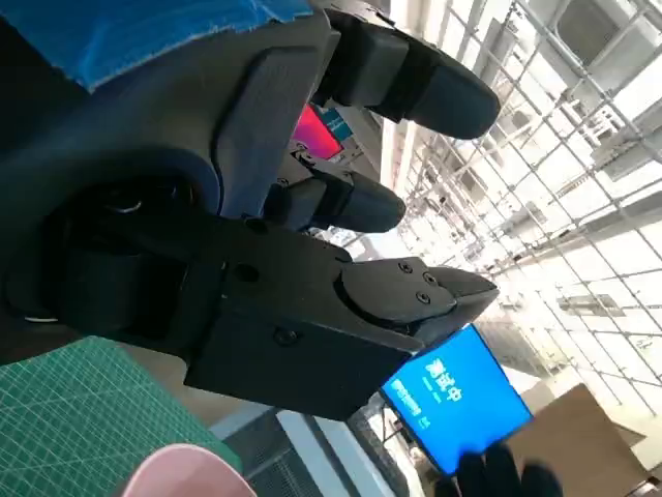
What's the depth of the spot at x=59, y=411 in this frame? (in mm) 329 mm.
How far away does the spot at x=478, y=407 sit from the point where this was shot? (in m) 1.256 m.
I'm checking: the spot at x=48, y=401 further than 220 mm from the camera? Yes.
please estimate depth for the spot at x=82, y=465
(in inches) 12.6 in.
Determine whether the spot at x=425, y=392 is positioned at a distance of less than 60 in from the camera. Yes.
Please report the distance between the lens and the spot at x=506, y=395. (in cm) 128.9 cm.
